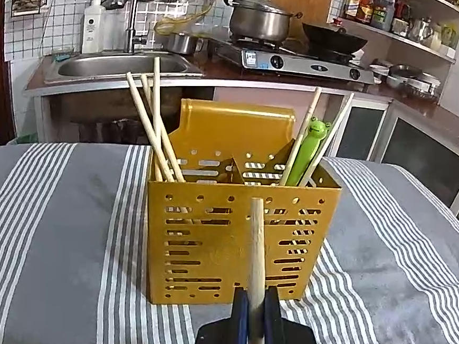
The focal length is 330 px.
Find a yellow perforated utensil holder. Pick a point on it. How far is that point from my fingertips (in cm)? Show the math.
Where the fingertips would meet: pixel (253, 303), depth ≈ 13.1 cm
Yellow perforated utensil holder: pixel (232, 149), depth ≈ 29.5 cm
Forward = object depth - fingertip depth = 29.5 - 13.1 = 16.4 cm
Right of the fingertips ≈ -1.9 cm
Down from the fingertips ≈ -9.8 cm
Distance = sqrt(forward^2 + right^2 + down^2) = sqrt(16.4^2 + (-1.9)^2 + (-9.8)^2) = 19.2 cm
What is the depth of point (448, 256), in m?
0.424
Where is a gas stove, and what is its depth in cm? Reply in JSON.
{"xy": [259, 56], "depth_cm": 106.8}
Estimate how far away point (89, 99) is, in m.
0.885
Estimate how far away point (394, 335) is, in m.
0.303
